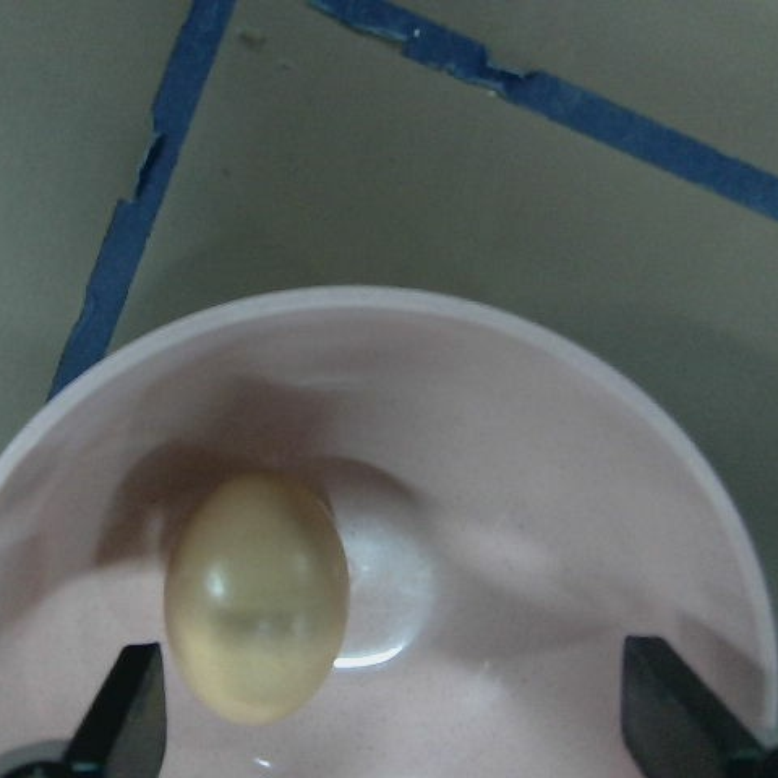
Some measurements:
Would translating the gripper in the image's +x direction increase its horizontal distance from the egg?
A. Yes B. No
A
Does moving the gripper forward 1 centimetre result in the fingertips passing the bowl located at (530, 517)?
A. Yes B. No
B
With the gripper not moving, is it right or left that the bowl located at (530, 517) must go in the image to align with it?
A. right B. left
B
